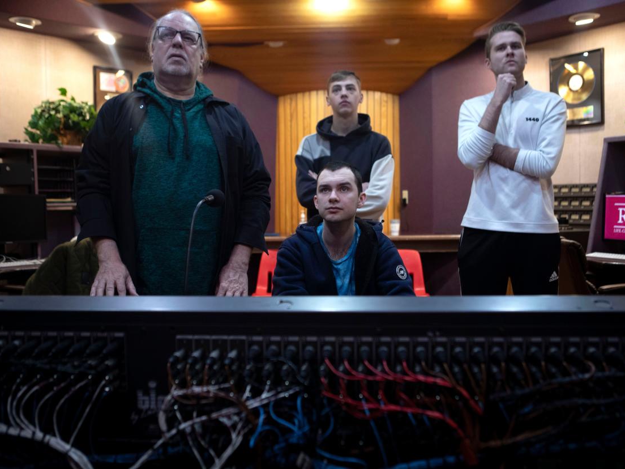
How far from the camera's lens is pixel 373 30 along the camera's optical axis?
5.10m

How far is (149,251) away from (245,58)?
4.66 meters

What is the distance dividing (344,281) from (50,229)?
176 inches

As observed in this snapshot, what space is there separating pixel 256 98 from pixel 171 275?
212 inches

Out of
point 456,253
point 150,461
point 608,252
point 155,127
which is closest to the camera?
point 150,461

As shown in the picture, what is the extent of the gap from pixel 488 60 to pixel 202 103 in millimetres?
1155

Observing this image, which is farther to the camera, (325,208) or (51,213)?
(51,213)

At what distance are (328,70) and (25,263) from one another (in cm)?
393

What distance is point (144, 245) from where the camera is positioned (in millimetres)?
1582

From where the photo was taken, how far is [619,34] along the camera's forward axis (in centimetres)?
501

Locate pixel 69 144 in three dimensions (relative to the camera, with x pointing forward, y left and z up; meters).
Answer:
(4.47, 2.10, 0.78)

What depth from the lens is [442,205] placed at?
6149mm

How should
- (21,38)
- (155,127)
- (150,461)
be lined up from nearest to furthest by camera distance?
(150,461), (155,127), (21,38)

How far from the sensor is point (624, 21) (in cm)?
497

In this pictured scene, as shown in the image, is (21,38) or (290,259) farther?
(21,38)

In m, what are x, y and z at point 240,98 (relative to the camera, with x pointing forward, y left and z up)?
(6.32, 0.89, 1.68)

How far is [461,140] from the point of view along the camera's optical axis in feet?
6.70

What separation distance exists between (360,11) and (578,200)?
283 cm

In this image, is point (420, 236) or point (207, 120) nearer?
point (207, 120)

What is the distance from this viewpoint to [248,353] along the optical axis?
0.80 metres

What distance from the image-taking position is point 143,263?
1.58 metres

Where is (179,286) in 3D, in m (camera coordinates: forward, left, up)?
(1.60, 0.41, -0.16)

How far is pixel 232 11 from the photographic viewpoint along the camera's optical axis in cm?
476
